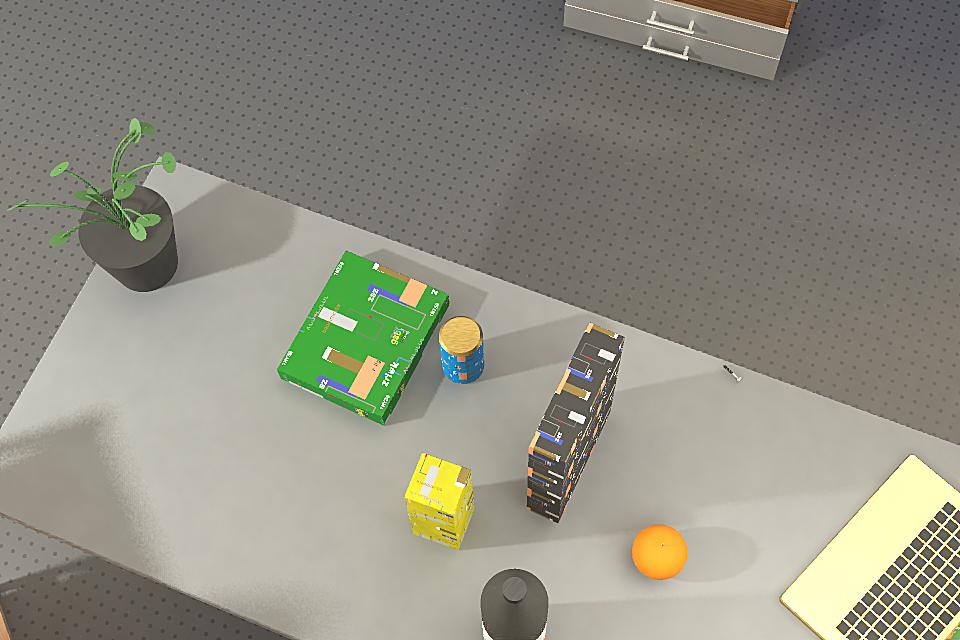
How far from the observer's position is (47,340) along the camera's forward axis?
286.5cm

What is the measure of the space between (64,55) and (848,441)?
2.066m

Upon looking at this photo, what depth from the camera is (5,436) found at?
2081 mm

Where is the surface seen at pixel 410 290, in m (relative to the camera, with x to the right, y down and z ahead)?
(-0.110, -0.047, 2.121)

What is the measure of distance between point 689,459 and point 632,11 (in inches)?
52.53

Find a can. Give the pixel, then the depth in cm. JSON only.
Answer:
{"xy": [462, 349], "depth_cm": 199.1}

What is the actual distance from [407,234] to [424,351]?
0.863 metres

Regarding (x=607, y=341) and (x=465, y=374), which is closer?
(x=607, y=341)

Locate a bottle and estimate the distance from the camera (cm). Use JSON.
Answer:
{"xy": [514, 606], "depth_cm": 167.3}

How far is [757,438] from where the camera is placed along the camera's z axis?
6.735 feet

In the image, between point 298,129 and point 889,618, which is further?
point 298,129

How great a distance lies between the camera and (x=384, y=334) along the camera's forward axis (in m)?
2.091

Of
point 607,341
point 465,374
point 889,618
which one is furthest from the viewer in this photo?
point 465,374

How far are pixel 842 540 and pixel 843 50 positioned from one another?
4.987 ft

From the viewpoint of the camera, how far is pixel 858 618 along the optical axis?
1.926 meters

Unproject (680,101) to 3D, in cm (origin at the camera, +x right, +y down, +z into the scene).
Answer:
(45.9, -50.0, 307.2)

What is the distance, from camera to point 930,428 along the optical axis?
8.994 ft

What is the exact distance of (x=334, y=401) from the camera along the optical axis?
208.1 cm

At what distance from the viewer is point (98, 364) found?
2.127m
